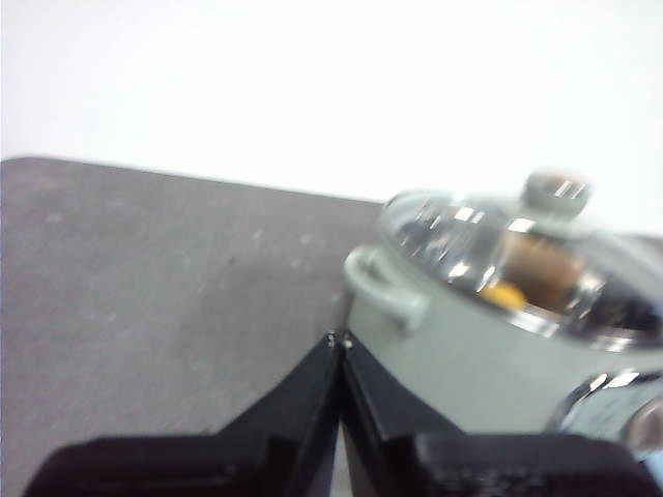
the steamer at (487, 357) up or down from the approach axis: down
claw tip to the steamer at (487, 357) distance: 7.0 in
